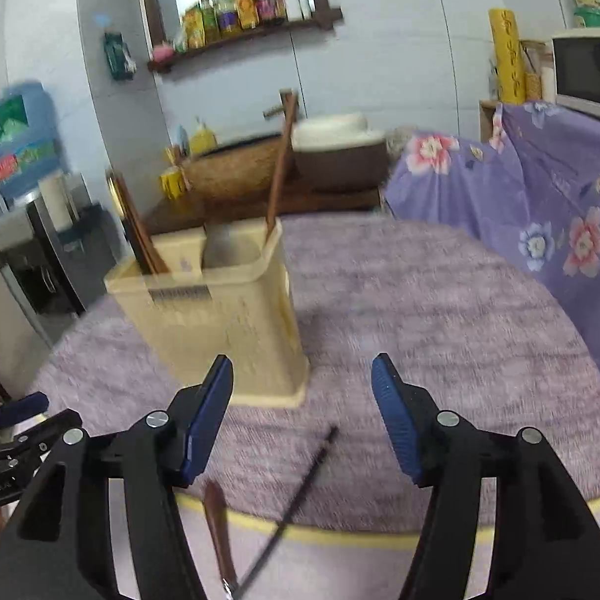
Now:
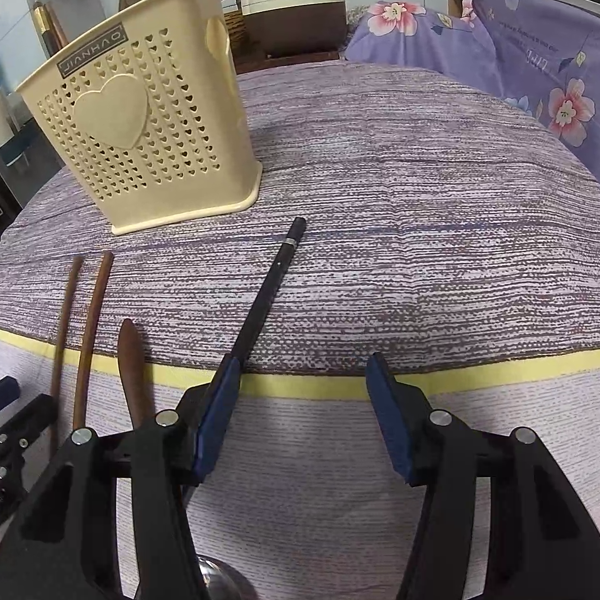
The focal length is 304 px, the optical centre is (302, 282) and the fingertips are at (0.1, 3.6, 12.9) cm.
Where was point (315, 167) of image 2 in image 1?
[350, 371]
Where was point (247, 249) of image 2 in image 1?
[296, 442]
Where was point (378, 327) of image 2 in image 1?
[376, 508]
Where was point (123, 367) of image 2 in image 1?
[209, 514]
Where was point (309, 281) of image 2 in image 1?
[336, 472]
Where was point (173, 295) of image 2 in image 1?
[242, 467]
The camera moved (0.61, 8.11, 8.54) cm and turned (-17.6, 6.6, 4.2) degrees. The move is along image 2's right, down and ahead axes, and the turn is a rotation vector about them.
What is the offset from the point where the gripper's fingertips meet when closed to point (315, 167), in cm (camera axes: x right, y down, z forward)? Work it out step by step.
In image 1: (350, 371)
Lens distortion: too large to triangulate
Estimated depth ≈ 21.7 cm
Right of the camera ≈ 1.0 cm
Down from the camera ≈ -8.7 cm
From the fingertips = (right, down, depth) - fingertips = (1.0, -8.7, 21.7) - (0.1, 3.6, 12.9) = (0.9, -12.3, 8.8) cm
Is that point where the fingertips would close? no
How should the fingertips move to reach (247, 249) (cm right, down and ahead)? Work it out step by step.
In image 1: (296, 442)
Lens distortion: too large to triangulate
Estimated depth ≈ 17.9 cm
Right of the camera = (x - centre x) × depth / focal length = (247 - 302) × 17.9 / 304 = -3.2 cm
Down from the camera = (y - centre y) × depth / focal length = (249 - 282) × 17.9 / 304 = -1.9 cm
From the fingertips = (right, down, depth) - fingertips = (-3.2, -1.9, 17.9) - (0.1, 3.6, 12.9) = (-3.3, -5.5, 5.0) cm
Is that point where the fingertips would close? no
